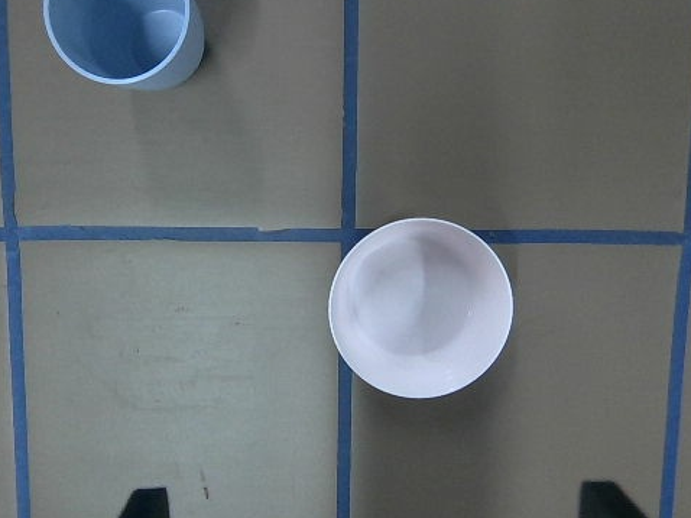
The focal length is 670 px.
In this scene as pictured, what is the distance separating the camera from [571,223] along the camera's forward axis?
48.0 centimetres

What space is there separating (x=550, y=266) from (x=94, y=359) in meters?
0.336

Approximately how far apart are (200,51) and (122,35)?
0.186ft

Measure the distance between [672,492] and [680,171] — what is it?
23.8 centimetres

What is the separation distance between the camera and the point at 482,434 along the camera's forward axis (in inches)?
19.60

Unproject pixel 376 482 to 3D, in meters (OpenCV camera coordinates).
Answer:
(0.023, 0.166, 0.501)

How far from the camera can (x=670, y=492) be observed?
1.665 ft

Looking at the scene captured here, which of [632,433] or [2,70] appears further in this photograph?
[632,433]

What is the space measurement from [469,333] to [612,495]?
1.112 ft

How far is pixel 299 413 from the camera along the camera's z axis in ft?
1.616

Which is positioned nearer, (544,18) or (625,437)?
(544,18)

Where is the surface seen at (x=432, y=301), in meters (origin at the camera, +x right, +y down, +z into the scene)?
(0.063, 0.031, 0.483)

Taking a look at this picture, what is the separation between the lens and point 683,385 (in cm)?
49.7

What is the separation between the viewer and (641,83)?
18.43 inches

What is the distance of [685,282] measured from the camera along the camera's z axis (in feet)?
1.598

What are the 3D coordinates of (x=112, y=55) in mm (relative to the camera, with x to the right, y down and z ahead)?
(-154, -134, 435)

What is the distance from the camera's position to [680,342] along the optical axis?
49.3cm

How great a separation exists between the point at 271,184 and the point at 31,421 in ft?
0.825

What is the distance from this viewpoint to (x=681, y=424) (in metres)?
0.501

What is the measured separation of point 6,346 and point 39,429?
66mm

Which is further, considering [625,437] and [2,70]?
[625,437]
